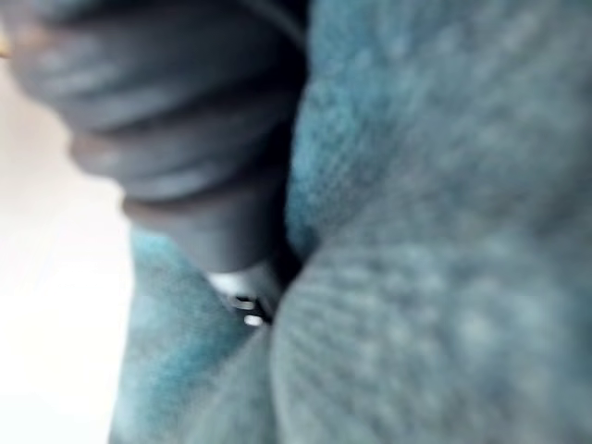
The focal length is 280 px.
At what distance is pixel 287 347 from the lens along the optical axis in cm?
6.1

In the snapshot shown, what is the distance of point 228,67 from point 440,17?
0.130ft

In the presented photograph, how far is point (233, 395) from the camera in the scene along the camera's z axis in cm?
7.4

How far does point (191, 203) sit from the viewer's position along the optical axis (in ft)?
0.222

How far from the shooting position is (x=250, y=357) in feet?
0.248

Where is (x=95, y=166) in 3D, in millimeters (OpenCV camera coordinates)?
(-44, -15, 64)

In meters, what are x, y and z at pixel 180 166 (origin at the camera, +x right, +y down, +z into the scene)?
(-0.024, -0.015, 0.063)

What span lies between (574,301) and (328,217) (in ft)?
0.141

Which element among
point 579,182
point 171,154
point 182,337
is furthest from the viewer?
point 182,337

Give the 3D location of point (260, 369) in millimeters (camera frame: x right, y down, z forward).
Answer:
(-7, 35, 71)

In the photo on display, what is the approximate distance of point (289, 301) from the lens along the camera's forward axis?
0.217 feet

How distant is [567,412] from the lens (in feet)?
0.094

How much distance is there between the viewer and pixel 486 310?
0.112 feet

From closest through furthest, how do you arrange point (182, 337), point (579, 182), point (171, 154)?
point (579, 182), point (171, 154), point (182, 337)

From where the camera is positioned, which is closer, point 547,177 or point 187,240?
point 547,177

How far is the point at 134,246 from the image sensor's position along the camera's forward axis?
98 millimetres

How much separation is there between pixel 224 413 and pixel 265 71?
0.087 m

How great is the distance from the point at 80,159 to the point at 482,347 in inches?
3.37

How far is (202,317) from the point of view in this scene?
0.087m

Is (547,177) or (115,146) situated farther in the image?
(115,146)

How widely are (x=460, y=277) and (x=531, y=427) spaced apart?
0.060 feet
